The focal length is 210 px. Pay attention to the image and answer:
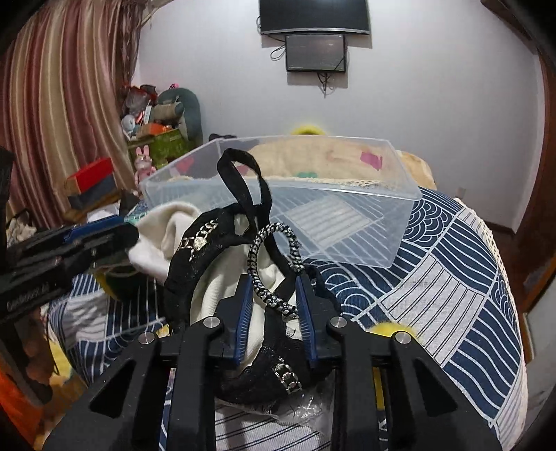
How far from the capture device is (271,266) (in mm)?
153

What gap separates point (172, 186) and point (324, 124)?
4.708 ft

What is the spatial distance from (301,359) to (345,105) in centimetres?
152.3

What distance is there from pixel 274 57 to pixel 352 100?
0.62 m

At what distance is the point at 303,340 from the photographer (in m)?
0.08

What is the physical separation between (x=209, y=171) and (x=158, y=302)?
20.2 cm

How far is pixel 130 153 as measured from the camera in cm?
140.3

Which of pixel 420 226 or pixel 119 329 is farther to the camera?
pixel 420 226

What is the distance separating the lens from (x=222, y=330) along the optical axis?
0.07 m

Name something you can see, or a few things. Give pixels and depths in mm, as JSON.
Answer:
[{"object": "cloth-covered table", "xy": [452, 278], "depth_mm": 131}]

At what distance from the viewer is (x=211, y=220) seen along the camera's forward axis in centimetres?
12.1

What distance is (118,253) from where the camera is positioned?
117 millimetres

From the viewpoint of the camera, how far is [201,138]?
5.488 feet

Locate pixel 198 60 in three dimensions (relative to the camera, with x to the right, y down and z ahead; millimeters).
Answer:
(-592, -1374, 1263)

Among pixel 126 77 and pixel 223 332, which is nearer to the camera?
pixel 223 332

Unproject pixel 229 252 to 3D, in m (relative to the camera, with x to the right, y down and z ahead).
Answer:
(-0.023, 0.012, 0.116)

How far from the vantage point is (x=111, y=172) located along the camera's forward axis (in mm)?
878

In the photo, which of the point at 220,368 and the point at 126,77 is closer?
the point at 220,368
